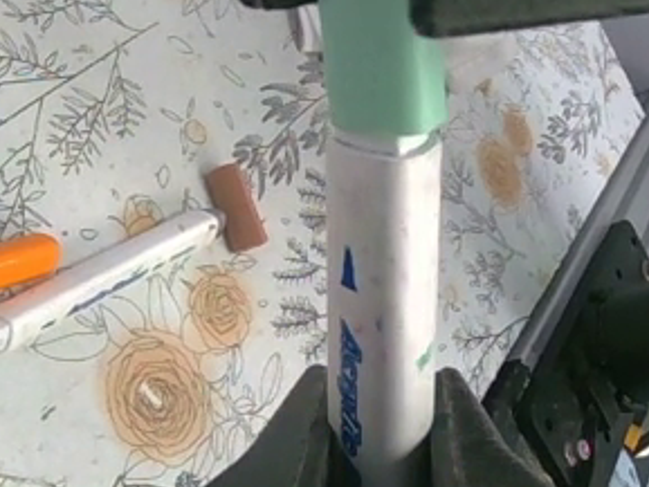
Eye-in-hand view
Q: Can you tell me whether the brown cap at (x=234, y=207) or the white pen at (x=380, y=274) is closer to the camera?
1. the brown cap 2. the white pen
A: 2
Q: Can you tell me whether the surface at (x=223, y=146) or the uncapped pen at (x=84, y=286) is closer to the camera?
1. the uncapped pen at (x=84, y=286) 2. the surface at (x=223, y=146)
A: 1
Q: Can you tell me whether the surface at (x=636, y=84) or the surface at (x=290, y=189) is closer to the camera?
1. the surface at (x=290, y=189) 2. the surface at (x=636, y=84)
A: 1
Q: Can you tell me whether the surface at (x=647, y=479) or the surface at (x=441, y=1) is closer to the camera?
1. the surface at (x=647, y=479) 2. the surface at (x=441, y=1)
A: 2
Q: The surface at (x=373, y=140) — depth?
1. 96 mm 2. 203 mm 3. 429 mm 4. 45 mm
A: 1
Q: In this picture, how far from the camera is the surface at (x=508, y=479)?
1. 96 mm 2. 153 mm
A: 1
